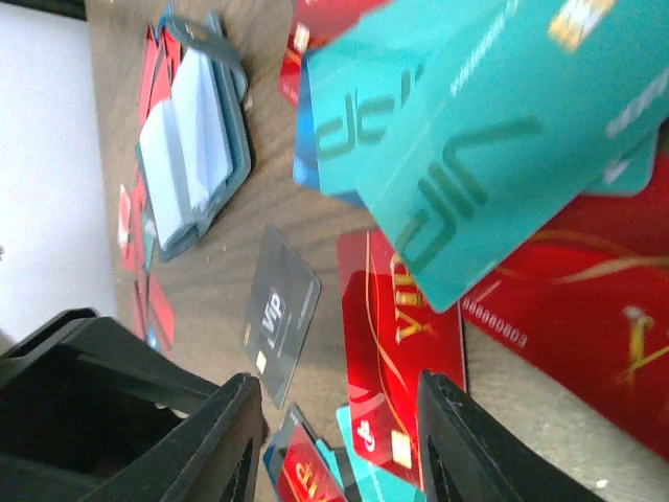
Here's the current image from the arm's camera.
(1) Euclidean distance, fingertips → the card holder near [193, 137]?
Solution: ~0.203 m
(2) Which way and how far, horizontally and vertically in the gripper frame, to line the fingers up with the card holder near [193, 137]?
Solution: 0.088 m to the left / 0.029 m up
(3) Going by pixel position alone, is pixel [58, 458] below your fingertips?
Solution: Yes
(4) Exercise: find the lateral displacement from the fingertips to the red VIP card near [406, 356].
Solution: 0.022 m to the right
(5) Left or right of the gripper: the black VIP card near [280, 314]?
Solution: Left
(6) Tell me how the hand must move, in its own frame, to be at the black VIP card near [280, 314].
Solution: 0.029 m to the left / 0.044 m down / 0.100 m forward
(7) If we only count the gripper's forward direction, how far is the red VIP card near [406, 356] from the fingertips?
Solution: ~0.035 m
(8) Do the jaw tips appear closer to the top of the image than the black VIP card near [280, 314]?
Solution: No
